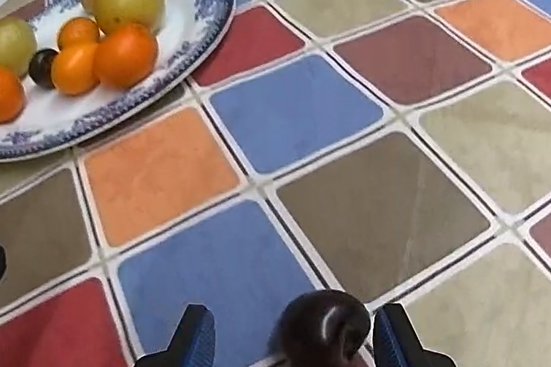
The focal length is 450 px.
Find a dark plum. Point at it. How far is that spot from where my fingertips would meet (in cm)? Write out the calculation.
Where the fingertips would meet: at (297, 319), depth ≈ 12.9 cm
Dark plum: at (324, 343), depth ≈ 13.0 cm
Ahead = object depth − fingertip depth = 13.0 − 12.9 = 0.1 cm
Right of the fingertips ≈ 0.8 cm
Down from the fingertips ≈ 0.8 cm
Straight-line distance = √(ahead² + right² + down²) = √(0.1² + 0.8² + 0.8²) = 1.1 cm
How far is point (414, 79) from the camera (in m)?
0.226
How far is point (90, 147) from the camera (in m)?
0.228
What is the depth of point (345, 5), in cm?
27.8
